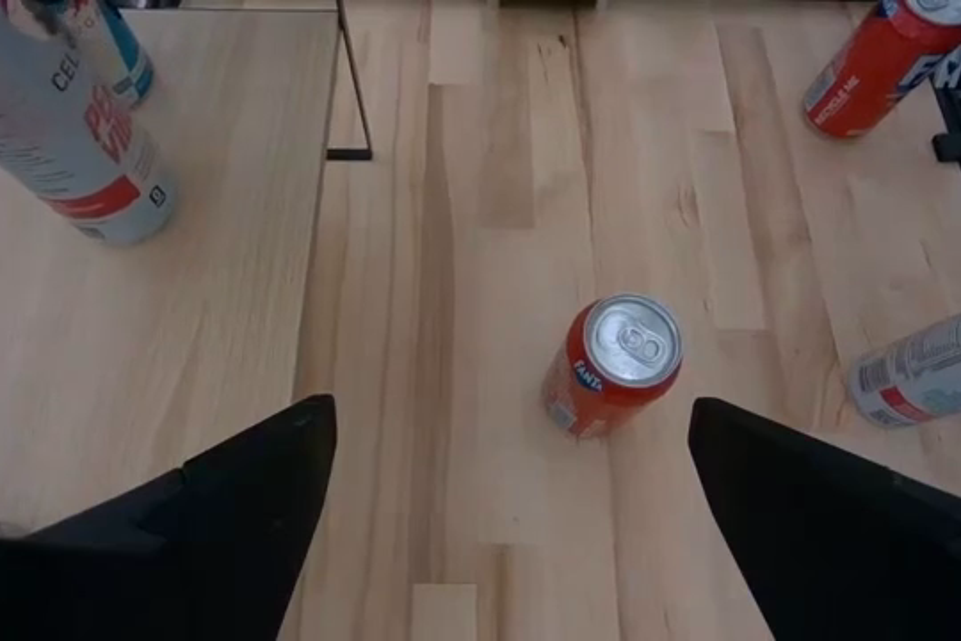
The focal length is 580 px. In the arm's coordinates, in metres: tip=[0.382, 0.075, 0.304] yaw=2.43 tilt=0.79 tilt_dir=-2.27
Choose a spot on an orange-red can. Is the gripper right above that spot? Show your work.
Orange-red can: pixel (616, 364)
Going straight down, the gripper lands at: (489, 550)
Error right in the image ~ 0.068 m
Error up in the image ~ 0.085 m
Image right, in the arm's axes = (cos(yaw), sin(yaw)) = (cos(2.43), sin(2.43)) = (-0.757, 0.653)
Image up, in the arm's axes = (-sin(yaw), cos(yaw)) = (-0.653, -0.757)
Move = error right * image right + error up * image up = 0.068 * (-0.757, 0.653) + 0.085 * (-0.653, -0.757) = (-0.107, -0.020) m
New position = tip + move = (0.382, 0.075) + (-0.107, -0.020) = (0.275, 0.055) m
Length of the move = sqrt((-0.107)**2 + (-0.020)**2) = 0.109 m
Lined up (within 0.02 m)? 0.109 >= 0.02, so no
